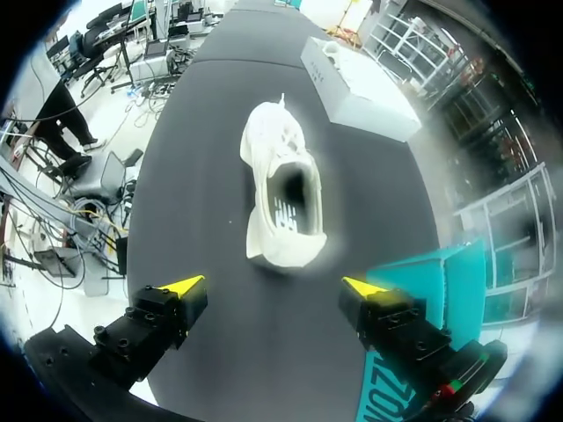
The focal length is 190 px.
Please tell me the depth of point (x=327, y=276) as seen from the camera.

27.7cm

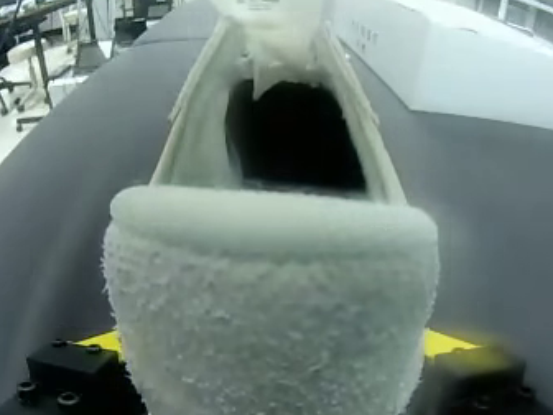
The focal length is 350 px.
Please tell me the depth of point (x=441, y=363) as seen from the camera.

7.3cm

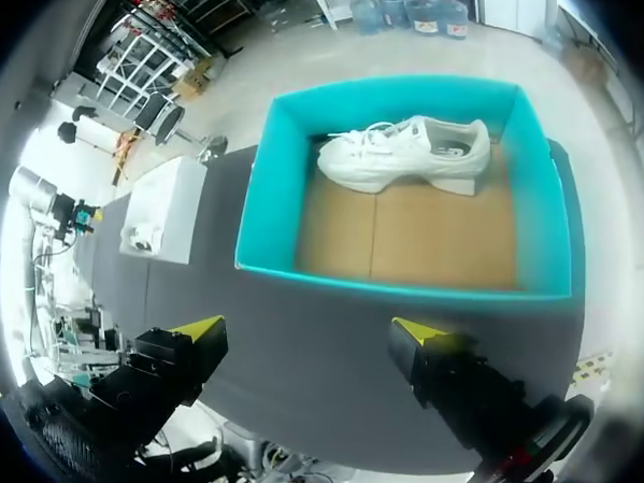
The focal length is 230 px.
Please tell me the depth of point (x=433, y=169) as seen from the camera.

28.2cm

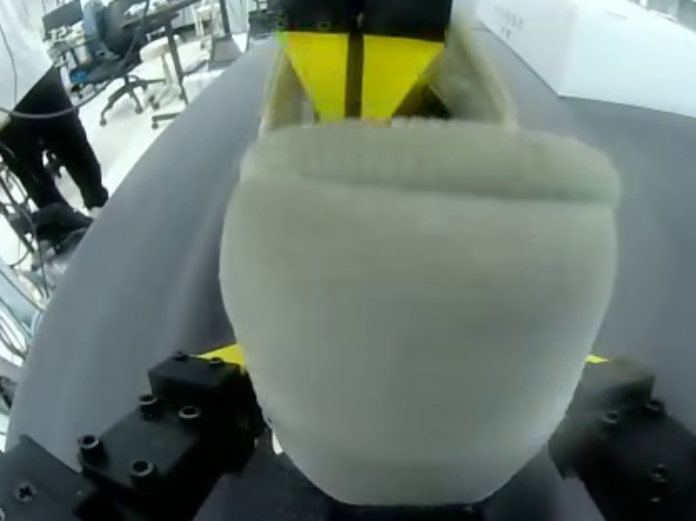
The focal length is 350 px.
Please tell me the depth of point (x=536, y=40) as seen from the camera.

29.5cm

